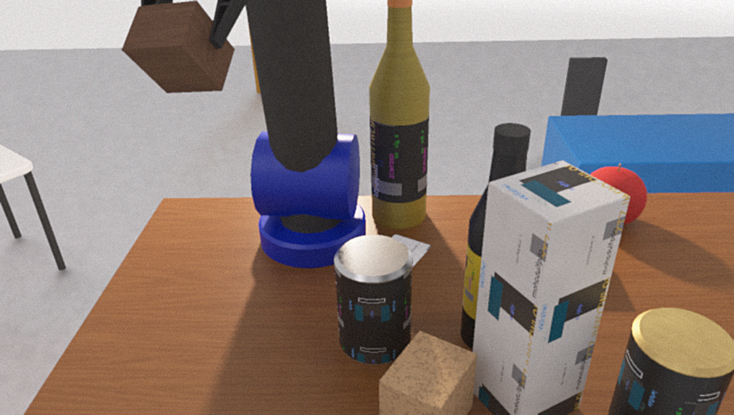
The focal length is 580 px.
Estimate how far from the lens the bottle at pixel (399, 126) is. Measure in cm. 70.7 centimetres
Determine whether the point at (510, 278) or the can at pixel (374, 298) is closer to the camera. the point at (510, 278)
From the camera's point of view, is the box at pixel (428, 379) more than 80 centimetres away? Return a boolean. false
